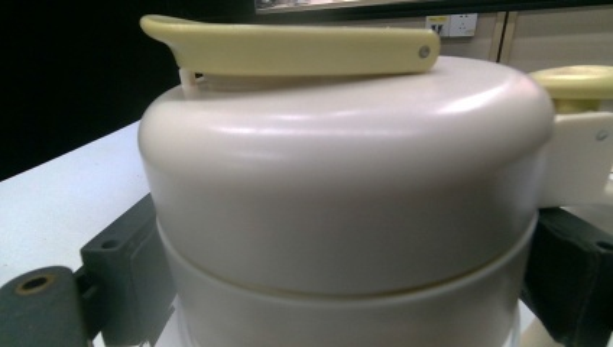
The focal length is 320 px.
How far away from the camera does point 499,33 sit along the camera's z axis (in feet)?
3.666

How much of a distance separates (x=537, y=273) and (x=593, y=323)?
12mm

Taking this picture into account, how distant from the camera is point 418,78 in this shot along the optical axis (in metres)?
0.063

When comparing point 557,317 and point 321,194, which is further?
point 557,317

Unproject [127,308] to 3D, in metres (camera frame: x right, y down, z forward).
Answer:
(-0.037, 0.028, 0.064)

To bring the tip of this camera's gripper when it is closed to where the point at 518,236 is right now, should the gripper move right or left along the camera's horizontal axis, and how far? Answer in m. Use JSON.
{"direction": "right", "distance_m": 0.033}

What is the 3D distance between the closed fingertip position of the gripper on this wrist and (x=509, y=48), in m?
1.336

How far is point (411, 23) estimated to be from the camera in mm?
1194

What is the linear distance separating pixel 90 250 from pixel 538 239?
0.096 m

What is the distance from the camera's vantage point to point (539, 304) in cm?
7.3

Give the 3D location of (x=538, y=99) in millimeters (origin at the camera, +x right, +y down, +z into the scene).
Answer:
(43, -14, 57)

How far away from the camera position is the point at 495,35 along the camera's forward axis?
1.125 m

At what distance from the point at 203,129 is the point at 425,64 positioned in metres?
0.046

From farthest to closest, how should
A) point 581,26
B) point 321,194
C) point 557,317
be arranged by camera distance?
point 581,26 → point 557,317 → point 321,194

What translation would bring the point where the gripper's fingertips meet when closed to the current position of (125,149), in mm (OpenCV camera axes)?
(-221, -34, 255)

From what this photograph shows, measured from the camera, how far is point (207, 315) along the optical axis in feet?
0.207

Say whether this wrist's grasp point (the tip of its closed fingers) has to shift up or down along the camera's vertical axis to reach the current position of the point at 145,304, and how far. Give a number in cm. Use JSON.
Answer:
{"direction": "down", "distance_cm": 2.2}

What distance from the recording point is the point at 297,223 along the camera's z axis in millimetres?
49

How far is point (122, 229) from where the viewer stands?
0.067 meters

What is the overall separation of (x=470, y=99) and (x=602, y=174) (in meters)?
0.041

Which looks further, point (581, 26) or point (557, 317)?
point (581, 26)

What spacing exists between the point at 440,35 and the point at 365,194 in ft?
4.421

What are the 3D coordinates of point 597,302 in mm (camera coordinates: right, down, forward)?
(58, 26, 62)

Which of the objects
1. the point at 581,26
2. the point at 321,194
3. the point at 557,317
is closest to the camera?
the point at 321,194

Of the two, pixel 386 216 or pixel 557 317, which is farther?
pixel 557 317

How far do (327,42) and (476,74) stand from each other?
1.24 inches

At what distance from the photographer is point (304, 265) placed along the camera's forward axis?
51 millimetres
